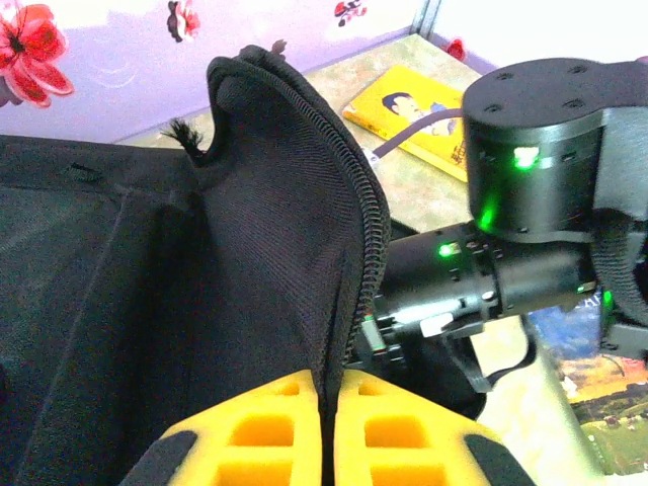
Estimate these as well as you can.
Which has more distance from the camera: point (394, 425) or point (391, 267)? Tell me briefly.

Looks like point (391, 267).

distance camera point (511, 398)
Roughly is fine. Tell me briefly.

Roughly 33 centimetres from the viewpoint.

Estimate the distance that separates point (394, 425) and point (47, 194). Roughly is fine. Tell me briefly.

approx 32 centimetres

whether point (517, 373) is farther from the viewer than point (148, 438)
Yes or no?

Yes

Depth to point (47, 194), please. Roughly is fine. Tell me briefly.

It's 29 centimetres away.

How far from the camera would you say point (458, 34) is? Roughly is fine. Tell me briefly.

It's roughly 68 centimetres from the lens.

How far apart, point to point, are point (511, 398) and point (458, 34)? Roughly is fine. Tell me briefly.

I'd say 61 centimetres.

